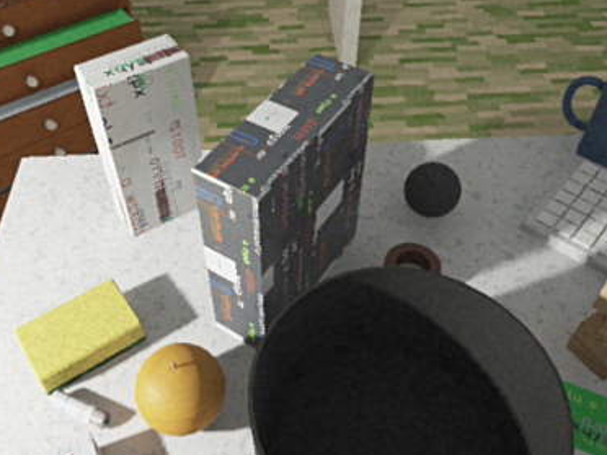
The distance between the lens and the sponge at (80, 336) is 20.6 inches.
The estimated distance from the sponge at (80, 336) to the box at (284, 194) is 8.9 inches.
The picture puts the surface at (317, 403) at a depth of 20.3 inches.
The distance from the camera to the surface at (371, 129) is 84.7 inches.
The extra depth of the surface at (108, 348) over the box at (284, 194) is 3.6 inches.
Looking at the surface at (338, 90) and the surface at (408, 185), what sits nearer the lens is the surface at (338, 90).
